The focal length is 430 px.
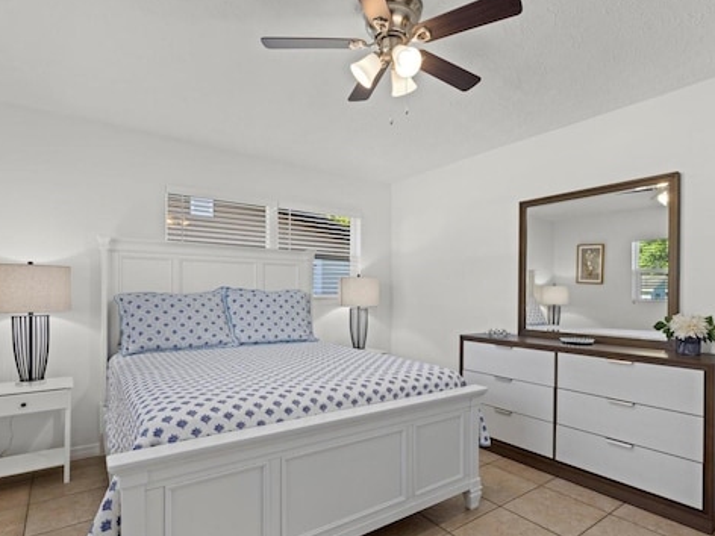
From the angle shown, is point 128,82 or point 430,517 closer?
point 430,517

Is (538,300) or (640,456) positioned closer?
(640,456)

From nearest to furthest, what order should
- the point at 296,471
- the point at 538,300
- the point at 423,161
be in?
the point at 296,471 → the point at 538,300 → the point at 423,161

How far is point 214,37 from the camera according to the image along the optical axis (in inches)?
88.2

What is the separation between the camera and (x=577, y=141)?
3101 mm

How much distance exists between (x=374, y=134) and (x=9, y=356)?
9.82 feet

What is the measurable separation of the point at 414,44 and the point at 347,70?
515mm

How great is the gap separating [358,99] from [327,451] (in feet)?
5.62

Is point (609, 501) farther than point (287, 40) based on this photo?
Yes

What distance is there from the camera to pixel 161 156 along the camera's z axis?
3.67 meters

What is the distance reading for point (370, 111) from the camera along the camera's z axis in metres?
3.08

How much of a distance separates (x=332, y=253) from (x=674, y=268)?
9.99 feet

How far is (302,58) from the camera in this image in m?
2.41

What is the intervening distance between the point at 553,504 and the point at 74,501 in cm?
271

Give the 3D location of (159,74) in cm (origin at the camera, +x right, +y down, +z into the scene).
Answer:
(-113, -111, 264)

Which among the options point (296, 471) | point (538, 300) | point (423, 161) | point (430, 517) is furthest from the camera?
point (423, 161)

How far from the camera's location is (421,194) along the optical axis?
4.57 metres

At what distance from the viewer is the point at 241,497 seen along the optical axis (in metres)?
1.62

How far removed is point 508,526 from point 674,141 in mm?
2461

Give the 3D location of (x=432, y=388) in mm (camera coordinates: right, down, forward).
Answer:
(397, 631, 2198)

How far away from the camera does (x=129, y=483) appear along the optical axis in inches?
55.6

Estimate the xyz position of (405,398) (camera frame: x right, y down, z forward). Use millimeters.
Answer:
(240, 646, 2078)

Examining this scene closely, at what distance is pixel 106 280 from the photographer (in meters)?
3.28
